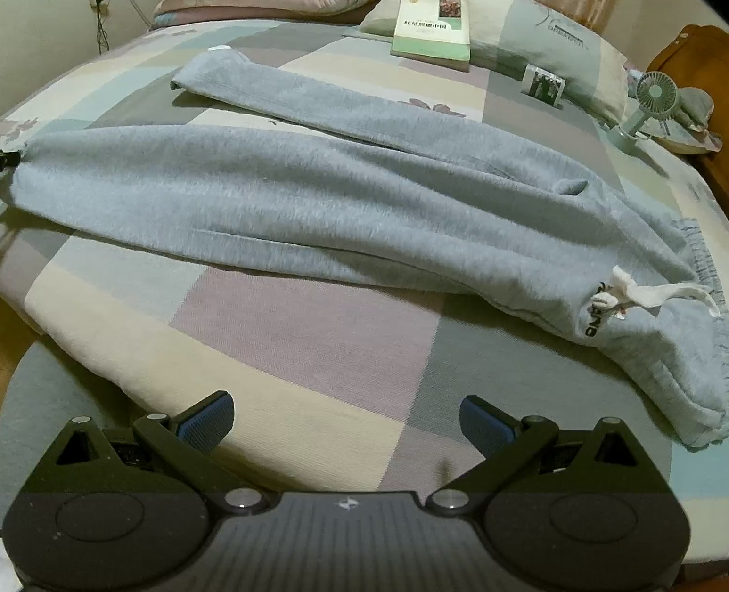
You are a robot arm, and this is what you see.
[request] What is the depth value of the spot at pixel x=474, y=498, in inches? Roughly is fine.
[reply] I'd estimate 2 in.
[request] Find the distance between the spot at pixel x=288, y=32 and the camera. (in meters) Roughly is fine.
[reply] It's roughly 0.68 m from the lens.
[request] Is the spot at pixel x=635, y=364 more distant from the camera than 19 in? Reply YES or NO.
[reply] NO.
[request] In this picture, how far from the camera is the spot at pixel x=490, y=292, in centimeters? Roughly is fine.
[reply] Depth: 23 cm.
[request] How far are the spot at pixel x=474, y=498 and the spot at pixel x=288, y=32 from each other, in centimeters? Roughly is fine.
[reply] About 97 cm apart.
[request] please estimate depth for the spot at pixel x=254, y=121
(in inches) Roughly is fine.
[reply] Roughly 15 in.
